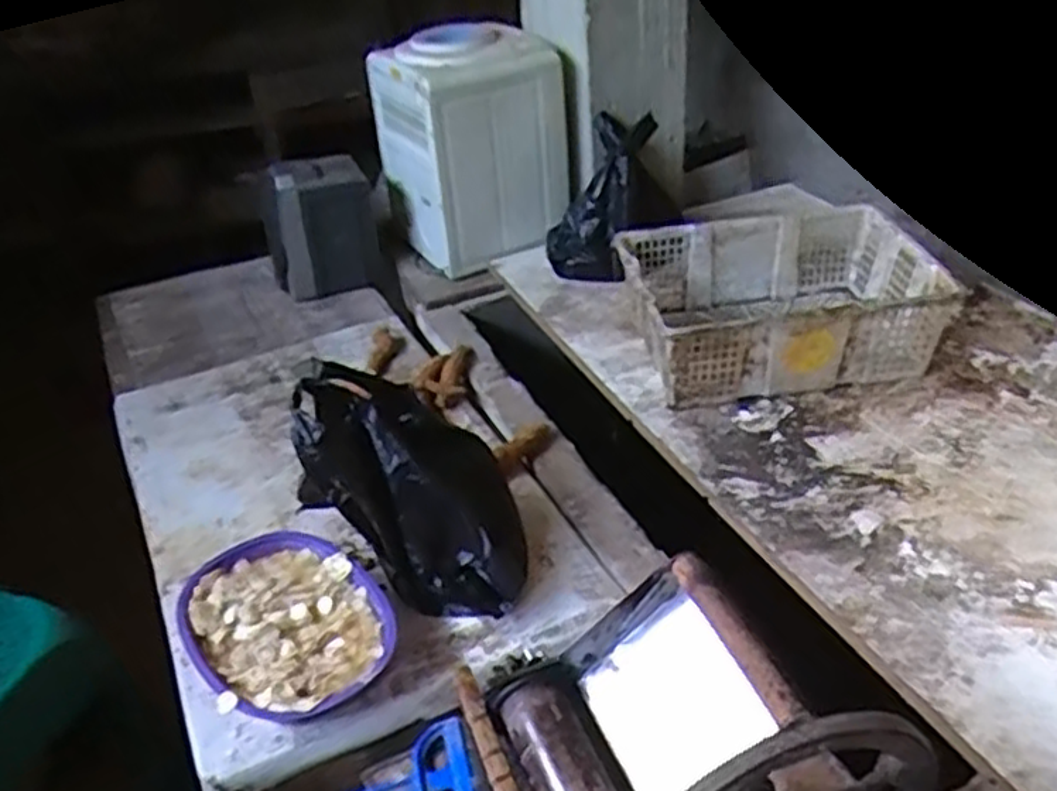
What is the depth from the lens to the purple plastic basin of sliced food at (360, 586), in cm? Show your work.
Edge pixels: (177, 626), (397, 626)
Physical size across the view ≈ 27.1 cm
Size in the image = 397 − 177 = 220 px
Focal length ≈ 910 px
Depth = focal length × physical size ÷ size in the image = 910 × 27.1 ÷ 220 = 112.1 cm
